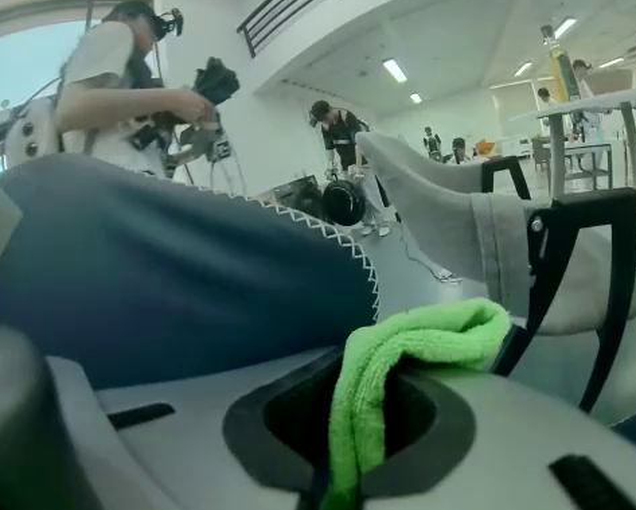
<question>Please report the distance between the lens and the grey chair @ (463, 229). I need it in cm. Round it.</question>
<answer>It's 20 cm away.</answer>
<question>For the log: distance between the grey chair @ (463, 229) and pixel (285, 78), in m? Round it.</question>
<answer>3.83 m</answer>
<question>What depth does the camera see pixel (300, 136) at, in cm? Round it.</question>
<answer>It's 316 cm away.</answer>
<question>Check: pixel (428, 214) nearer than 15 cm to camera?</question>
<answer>no</answer>
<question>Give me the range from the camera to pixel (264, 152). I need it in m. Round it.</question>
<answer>Looks like 2.57 m.</answer>
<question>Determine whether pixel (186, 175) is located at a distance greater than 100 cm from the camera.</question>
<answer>yes</answer>
